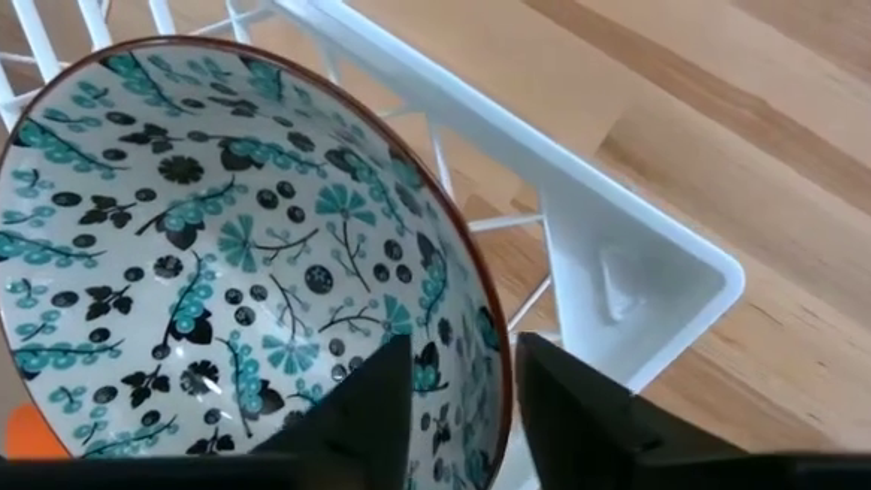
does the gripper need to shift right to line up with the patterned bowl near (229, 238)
no
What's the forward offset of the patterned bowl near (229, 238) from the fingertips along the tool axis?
35 mm
